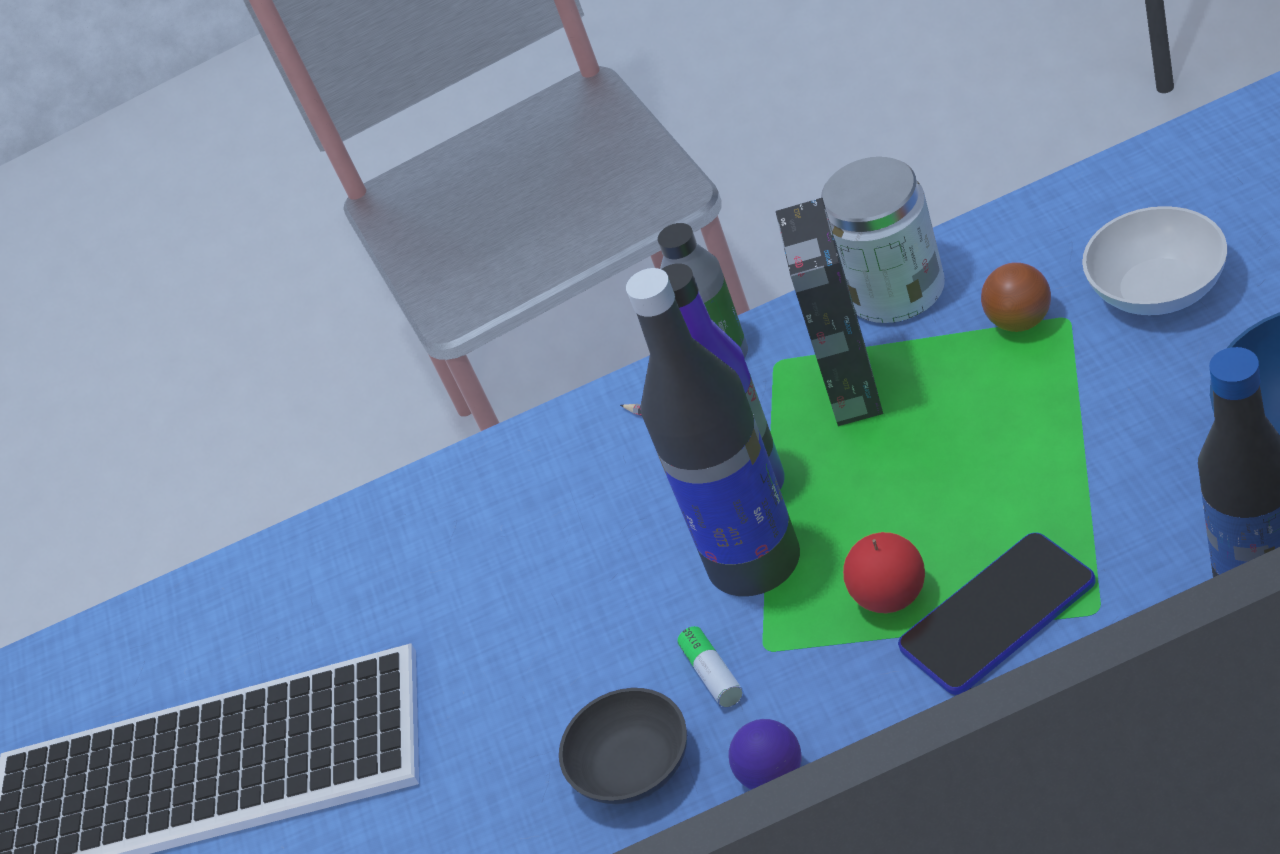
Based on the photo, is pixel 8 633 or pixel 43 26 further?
pixel 43 26

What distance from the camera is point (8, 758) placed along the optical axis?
1.645m

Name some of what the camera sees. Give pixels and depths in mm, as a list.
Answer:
- keyboard (217, 762): 1581 mm
- jar (884, 239): 1647 mm

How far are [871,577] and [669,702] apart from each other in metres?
0.174

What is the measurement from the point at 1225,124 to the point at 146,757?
1061 mm

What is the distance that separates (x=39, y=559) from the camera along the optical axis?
3246mm

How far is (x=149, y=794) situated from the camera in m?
1.579

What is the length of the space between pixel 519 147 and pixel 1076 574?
5.044 feet

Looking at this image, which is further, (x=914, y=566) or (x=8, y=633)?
(x=8, y=633)

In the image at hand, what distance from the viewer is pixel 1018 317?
1637mm

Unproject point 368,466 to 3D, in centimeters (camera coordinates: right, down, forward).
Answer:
(-42.7, 6.2, 317.5)

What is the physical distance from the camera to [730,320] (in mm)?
1710

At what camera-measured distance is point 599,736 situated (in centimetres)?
150.0

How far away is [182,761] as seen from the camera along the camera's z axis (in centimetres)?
158.9

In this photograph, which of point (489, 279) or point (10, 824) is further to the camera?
point (489, 279)

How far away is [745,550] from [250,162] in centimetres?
253.8

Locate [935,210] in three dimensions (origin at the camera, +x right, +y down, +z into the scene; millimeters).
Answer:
(469, -343, 3206)

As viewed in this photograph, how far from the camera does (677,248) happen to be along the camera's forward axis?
64.98 inches
